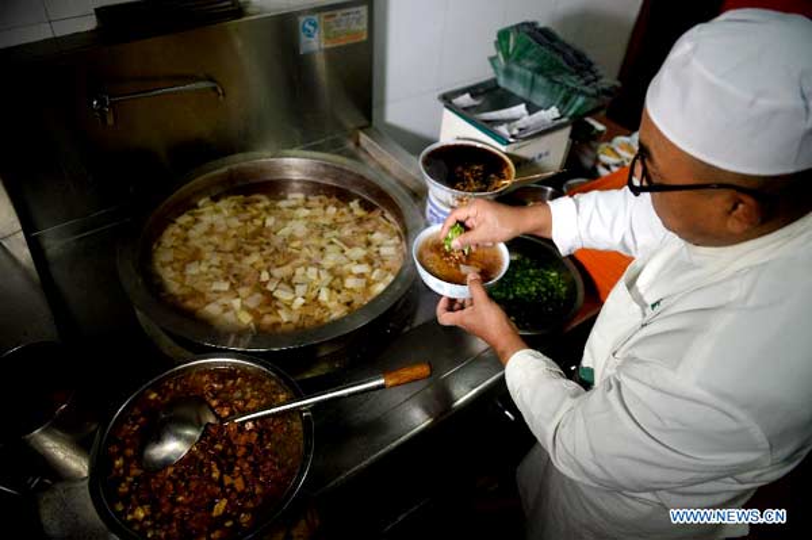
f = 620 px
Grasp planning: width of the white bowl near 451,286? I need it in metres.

Looks like 0.156m.

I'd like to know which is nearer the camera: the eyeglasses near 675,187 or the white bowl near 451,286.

The closer one is the eyeglasses.

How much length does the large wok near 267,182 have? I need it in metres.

About 0.603m, I think.

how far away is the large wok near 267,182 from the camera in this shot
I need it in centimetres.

The large wok near 267,182 sits about 133.8cm away.

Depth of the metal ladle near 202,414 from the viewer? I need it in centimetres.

That's 89.3cm.

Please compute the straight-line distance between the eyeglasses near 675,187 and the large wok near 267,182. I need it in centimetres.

roughly 87.2cm

